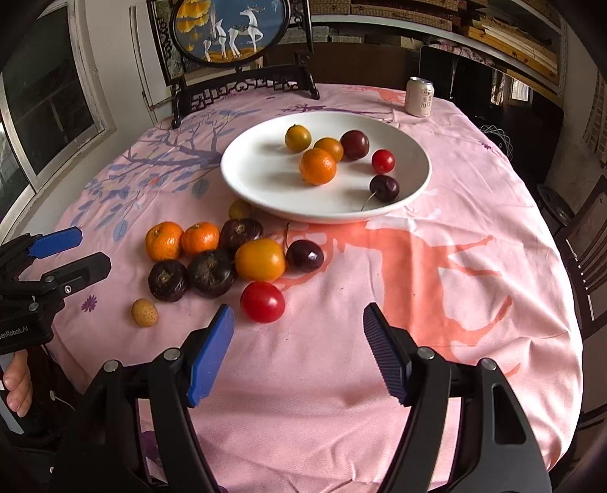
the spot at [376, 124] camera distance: 0.310 m
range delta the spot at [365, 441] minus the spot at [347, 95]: -0.416 m
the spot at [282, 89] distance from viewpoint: 0.534 m
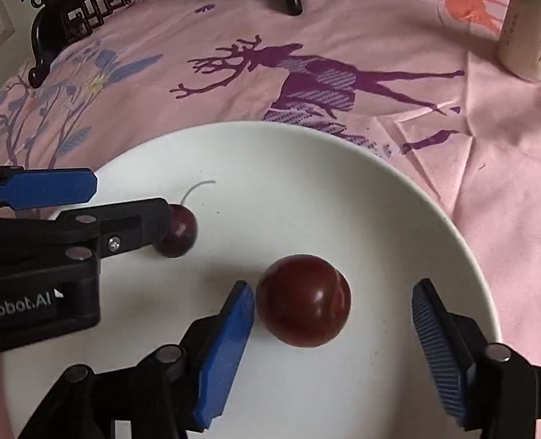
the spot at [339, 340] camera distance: 0.149 m
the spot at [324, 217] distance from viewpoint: 0.177 m
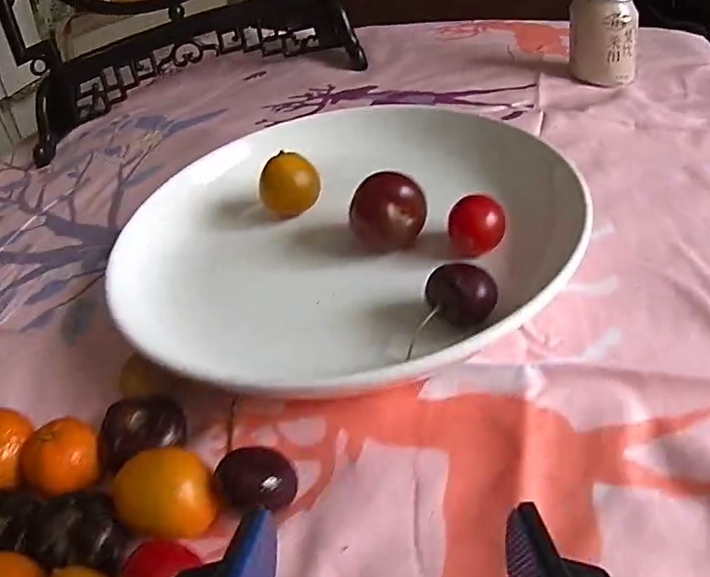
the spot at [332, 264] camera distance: 0.298 m
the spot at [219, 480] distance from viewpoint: 0.188 m
